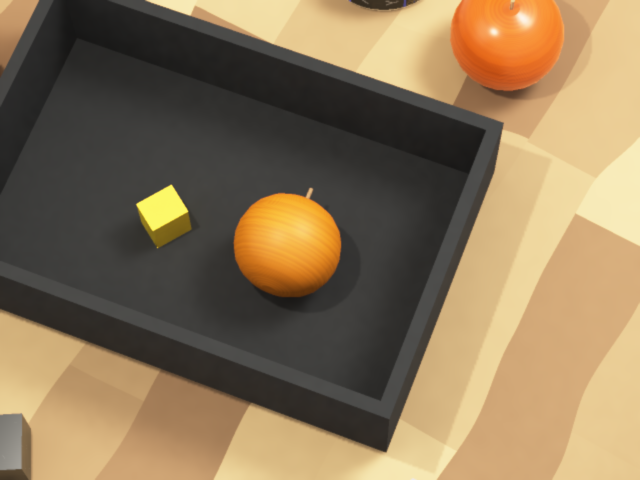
| the spot at pixel (22,352) depth | 113.1 centimeters |
| the block at (164,216) z distance from camera | 112.8 centimeters |
| measured depth of the spot at pixel (299,201) | 110.0 centimeters |
| the spot at pixel (512,383) depth estimate | 112.0 centimeters |
